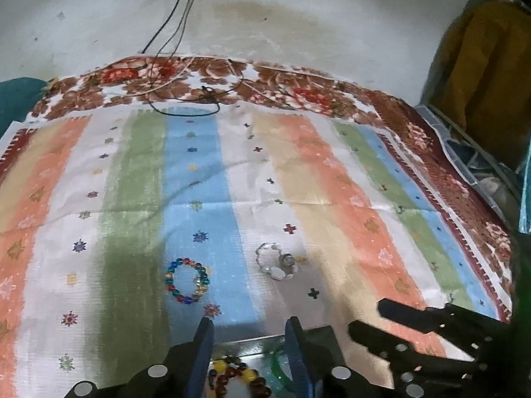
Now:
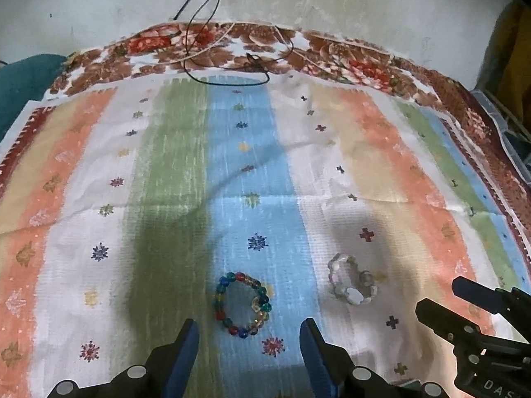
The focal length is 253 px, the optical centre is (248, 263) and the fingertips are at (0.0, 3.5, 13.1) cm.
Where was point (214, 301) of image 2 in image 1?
[166, 278]
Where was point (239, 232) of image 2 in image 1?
[186, 229]
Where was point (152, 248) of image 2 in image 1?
[120, 242]
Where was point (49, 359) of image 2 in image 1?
[34, 328]
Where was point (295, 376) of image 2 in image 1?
[230, 334]
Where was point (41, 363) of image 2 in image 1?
[27, 333]
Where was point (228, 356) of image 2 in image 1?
[177, 317]
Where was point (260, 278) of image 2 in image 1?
[202, 262]
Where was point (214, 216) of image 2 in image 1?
[167, 218]
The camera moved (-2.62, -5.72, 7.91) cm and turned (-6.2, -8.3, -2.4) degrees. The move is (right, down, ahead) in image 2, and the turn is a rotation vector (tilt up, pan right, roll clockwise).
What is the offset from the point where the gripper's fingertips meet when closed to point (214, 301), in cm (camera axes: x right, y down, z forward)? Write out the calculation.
Match in image 1: (166, 278)
Lens distortion: small
Corrected for the turn = (166, 278) rotated by (6.2, 8.3, 2.4) degrees = (205, 248)
Parallax in y = 248 - 301 = -53 px
Pixels from centre = 248 - 263 = -15 px
Depth = (focal length * move down - pixels from centre * move ahead) / parallax = (253 * (-5.72) - (-15) * 7.91) / (-53) = (-1447.16 - (-118.65)) / (-53) = -1328.51 / (-53) = 25.1 cm
Right of the camera = (x - centre x) * depth / focal length = (214 - 248) * 25.1 / 253 = -3.4 cm
Down from the camera = (y - centre y) * depth / focal length = (301 - 263) * 25.1 / 253 = 3.8 cm
Offset = (right, down, depth) - fingertips = (-3.4, 3.8, 25.1) - (0.0, 3.5, 13.1) = (-3.4, 0.3, 12.0) cm
If I closed now, would that point be between the fingertips? no
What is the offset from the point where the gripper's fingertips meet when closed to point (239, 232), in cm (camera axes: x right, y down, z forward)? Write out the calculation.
Match in image 1: (186, 229)
Lens distortion: small
Corrected for the turn = (186, 229) rotated by (6.2, 8.3, 2.4) degrees = (225, 200)
Parallax in y = 200 - 232 = -32 px
Pixels from centre = 200 - 263 = -63 px
Depth = (focal length * move down - pixels from centre * move ahead) / parallax = (253 * (-5.72) - (-63) * 7.91) / (-32) = (-1447.16 - (-498.33)) / (-32) = -948.83 / (-32) = 29.7 cm
Right of the camera = (x - centre x) * depth / focal length = (239 - 248) * 29.7 / 253 = -1.1 cm
Down from the camera = (y - centre y) * depth / focal length = (232 - 263) * 29.7 / 253 = -3.6 cm
Offset = (right, down, depth) - fingertips = (-1.1, -3.6, 29.7) - (0.0, 3.5, 13.1) = (-1.1, -7.1, 16.6) cm
If I closed now, would that point be between the fingertips? no
